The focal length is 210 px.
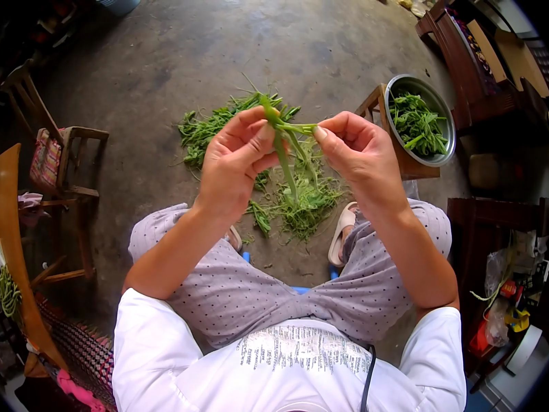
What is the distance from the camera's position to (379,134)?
17.8 cm

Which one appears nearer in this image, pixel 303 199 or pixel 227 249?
pixel 227 249

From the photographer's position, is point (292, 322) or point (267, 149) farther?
point (292, 322)

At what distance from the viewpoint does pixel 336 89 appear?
2.501 feet

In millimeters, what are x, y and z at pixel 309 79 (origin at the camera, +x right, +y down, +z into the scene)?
(148, -517, 751)

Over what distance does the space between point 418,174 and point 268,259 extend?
61.2 cm

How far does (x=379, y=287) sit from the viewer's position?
0.333 metres

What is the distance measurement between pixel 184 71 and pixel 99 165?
0.608 m

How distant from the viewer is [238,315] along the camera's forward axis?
397 millimetres

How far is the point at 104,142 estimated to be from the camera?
0.747 m

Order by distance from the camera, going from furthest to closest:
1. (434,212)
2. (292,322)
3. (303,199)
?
(303,199)
(292,322)
(434,212)

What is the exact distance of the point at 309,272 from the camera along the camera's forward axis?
80.9 centimetres

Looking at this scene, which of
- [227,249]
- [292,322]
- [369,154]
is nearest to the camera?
[369,154]

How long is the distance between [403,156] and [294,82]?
0.521 meters

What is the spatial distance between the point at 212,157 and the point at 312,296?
0.372m

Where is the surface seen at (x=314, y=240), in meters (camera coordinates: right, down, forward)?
(0.153, 0.133, 0.799)

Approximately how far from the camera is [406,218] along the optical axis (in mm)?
178

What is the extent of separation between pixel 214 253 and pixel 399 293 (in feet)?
1.236

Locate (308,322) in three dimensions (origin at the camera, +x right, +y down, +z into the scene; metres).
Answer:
(0.072, 0.237, 0.383)

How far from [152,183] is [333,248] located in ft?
2.549

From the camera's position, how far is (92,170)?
751mm

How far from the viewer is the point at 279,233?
2.598 ft

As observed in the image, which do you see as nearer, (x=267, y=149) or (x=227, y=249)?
(x=267, y=149)
